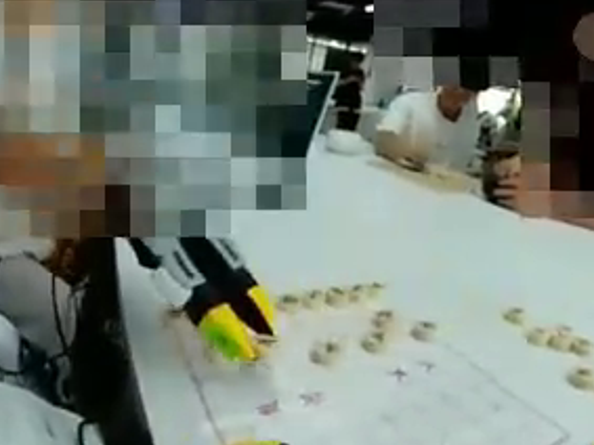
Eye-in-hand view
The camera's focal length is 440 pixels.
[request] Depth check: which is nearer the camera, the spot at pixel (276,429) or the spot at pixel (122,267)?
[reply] the spot at pixel (276,429)
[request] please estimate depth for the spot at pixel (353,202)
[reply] 93.1 cm
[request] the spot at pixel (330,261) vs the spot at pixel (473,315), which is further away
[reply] the spot at pixel (330,261)
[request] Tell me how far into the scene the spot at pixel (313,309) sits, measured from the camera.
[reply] 46.9 cm
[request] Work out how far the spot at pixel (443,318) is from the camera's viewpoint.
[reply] 47.5 cm
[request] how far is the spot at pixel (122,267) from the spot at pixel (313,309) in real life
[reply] 24.5 cm
